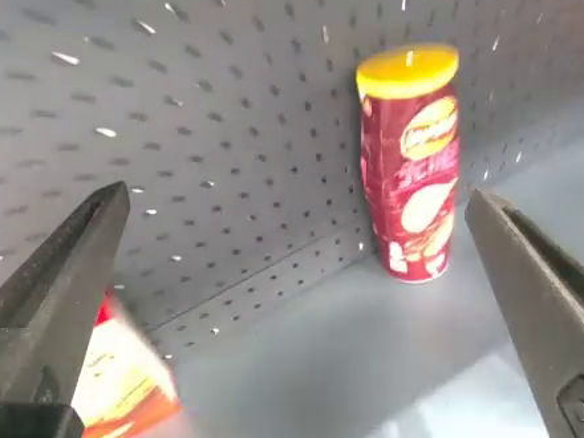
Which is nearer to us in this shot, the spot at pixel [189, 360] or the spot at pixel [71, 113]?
spot at pixel [71, 113]
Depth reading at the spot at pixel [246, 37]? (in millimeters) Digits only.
295
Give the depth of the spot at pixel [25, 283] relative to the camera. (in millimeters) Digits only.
79
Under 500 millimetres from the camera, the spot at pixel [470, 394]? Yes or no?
yes
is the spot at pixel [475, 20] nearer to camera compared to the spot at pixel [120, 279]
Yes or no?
no
